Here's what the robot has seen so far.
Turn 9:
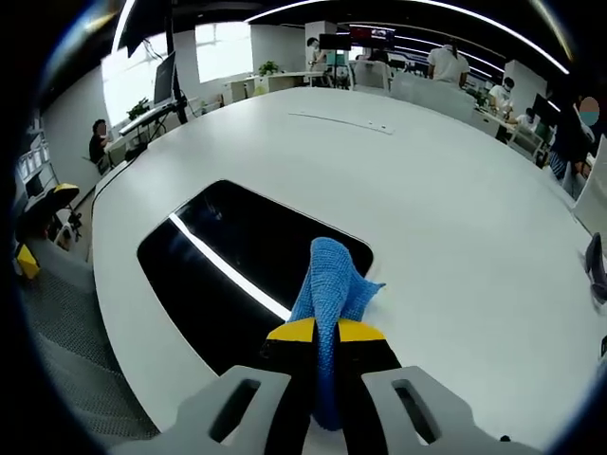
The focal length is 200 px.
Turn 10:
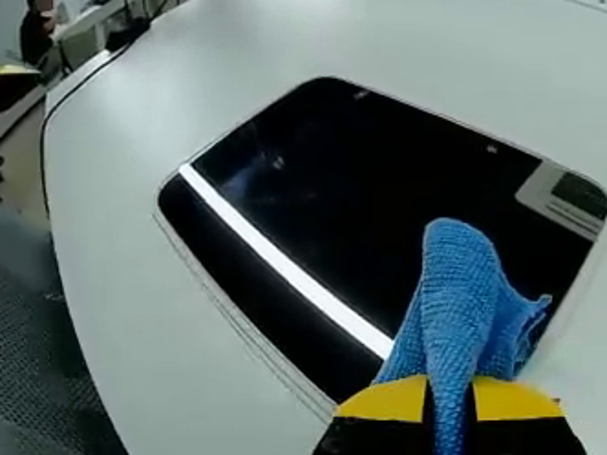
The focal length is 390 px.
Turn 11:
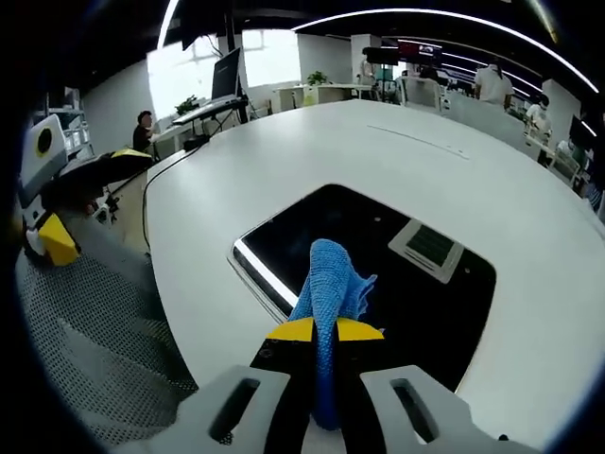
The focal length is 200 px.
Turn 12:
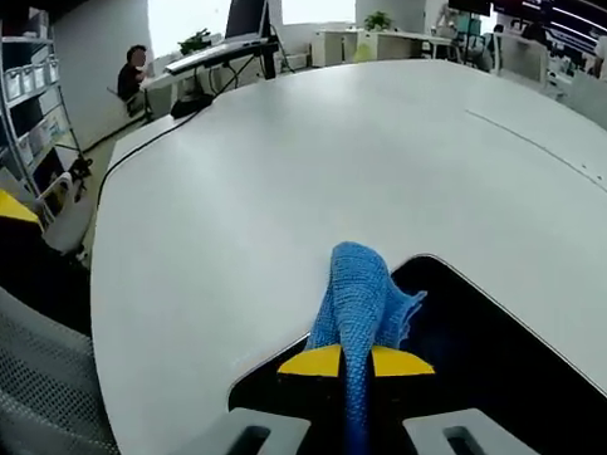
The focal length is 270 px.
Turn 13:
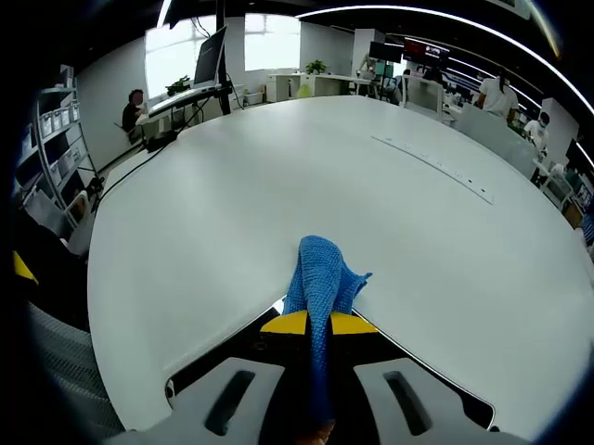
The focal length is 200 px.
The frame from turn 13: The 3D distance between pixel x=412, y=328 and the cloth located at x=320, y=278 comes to 0.085 m.
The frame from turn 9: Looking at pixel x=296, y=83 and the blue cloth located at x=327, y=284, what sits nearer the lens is the blue cloth located at x=327, y=284.
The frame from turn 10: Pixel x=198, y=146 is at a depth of 0.272 m.
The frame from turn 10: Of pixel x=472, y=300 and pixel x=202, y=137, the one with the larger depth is pixel x=202, y=137.
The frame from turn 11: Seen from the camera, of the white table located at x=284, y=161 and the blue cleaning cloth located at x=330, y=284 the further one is the white table.
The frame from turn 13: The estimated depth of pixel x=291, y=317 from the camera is 0.095 m.
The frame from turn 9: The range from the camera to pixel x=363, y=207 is 0.209 m.
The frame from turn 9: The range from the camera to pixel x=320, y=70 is 3.178 m.
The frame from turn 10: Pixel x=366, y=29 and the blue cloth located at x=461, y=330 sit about 0.324 m from each other.
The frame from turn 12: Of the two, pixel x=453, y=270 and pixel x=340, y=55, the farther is pixel x=340, y=55.
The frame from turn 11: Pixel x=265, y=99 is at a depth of 4.043 m.
